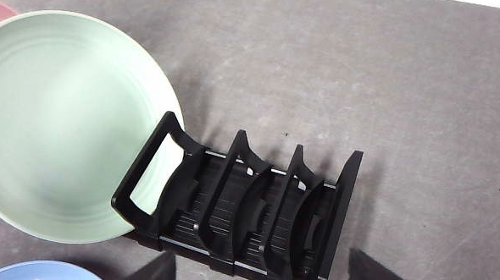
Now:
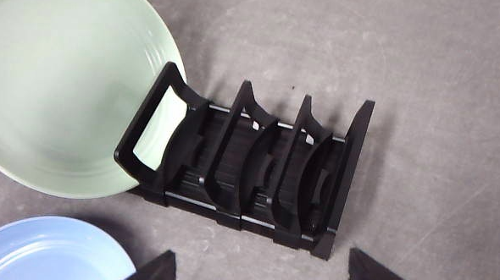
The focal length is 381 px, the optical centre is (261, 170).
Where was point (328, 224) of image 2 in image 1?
[319, 271]
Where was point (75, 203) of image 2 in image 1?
[69, 248]
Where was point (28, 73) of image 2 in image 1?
[32, 121]
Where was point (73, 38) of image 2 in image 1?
[76, 88]
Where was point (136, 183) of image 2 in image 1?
[132, 227]
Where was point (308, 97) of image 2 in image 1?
[299, 146]
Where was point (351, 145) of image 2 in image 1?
[341, 191]
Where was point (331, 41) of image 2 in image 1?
[323, 91]
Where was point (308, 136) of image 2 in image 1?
[301, 183]
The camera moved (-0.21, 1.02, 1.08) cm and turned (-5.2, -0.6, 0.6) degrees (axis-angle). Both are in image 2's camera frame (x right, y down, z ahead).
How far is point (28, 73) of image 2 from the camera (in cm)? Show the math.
Same point in image 1: (32, 121)
Lens distortion: small
Without the rotation = (32, 121) rotated by (5.2, 0.6, -0.6) degrees = (33, 88)
Shift in y = 88 - 73 = 15 px
Pixels from centre = 88 - 170 = -82 px
Depth = (focal length * move down - pixels from centre * move ahead) / shift = (381 * 1.02 - (-82) * 1.08) / 15 = (388.62 - (-88.56)) / 15 = 477.18 / 15 = 31.8 cm
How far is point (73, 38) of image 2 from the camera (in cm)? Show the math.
Same point in image 1: (76, 88)
Lens distortion: small
Without the rotation = (76, 88) rotated by (5.2, 0.6, -0.6) degrees = (76, 53)
Shift in y = 53 - 38 = 15 px
Pixels from centre = 53 - 170 = -117 px
Depth = (focal length * move down - pixels from centre * move ahead) / shift = (381 * 1.02 - (-117) * 1.08) / 15 = (388.62 - (-126.36)) / 15 = 514.98 / 15 = 34.3 cm
